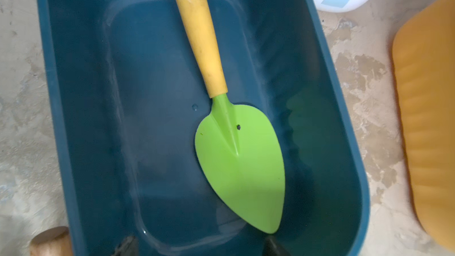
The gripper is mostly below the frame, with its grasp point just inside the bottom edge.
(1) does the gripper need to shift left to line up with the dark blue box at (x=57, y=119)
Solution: Yes.
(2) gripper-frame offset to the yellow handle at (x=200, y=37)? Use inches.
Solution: Left by 0.1 inches, then up by 3.4 inches, then forward by 3.9 inches.
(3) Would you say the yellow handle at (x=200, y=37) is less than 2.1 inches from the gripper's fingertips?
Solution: No.
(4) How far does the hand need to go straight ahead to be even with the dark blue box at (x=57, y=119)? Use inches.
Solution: Approximately 1.2 inches.
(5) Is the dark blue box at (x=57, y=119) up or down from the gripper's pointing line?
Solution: Up.
